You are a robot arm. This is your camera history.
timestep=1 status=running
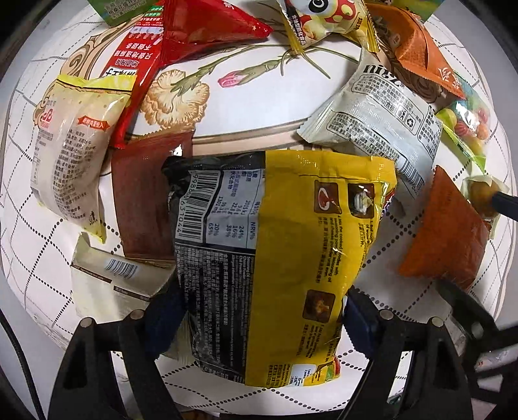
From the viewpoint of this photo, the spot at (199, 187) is 4 inches away.
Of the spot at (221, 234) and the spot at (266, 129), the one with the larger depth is the spot at (266, 129).
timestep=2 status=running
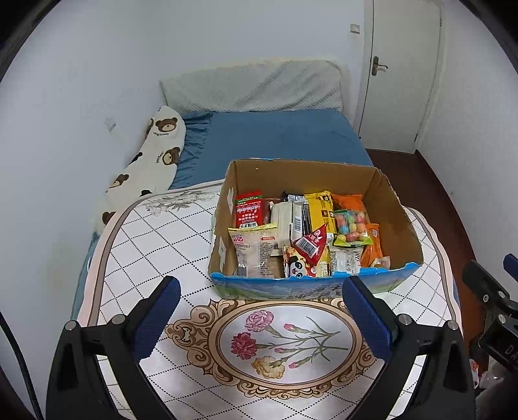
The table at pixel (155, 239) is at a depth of 15 inches.
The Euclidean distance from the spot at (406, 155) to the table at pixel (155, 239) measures 95 inches.
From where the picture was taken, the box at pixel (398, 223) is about 13 inches away.
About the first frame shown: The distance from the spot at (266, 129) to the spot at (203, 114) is 2 inches.
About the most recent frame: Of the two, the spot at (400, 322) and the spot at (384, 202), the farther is the spot at (384, 202).
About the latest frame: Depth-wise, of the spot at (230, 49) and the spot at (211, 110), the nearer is the spot at (230, 49).
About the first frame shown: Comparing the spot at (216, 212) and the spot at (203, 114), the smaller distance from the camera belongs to the spot at (216, 212).
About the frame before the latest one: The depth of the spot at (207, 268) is 4 inches.
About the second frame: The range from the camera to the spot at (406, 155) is 67 inches.
